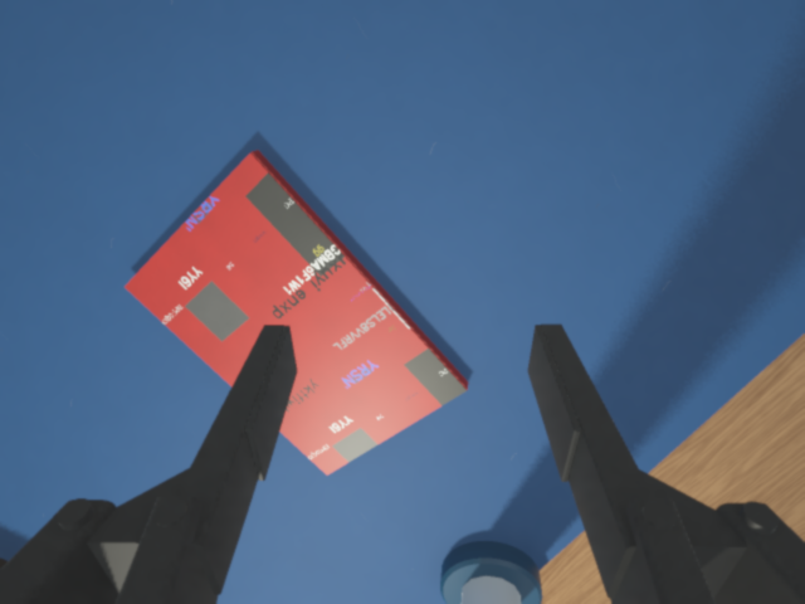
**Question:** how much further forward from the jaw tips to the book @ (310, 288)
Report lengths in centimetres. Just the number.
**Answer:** 18.7

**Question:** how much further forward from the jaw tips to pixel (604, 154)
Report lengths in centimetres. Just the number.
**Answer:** 18.6

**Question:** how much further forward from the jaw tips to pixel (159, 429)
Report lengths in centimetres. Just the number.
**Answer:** 19.6

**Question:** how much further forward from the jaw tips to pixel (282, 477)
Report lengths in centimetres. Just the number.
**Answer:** 17.7

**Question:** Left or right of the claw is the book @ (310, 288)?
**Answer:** left

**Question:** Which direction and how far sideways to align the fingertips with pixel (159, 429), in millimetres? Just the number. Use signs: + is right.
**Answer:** -221

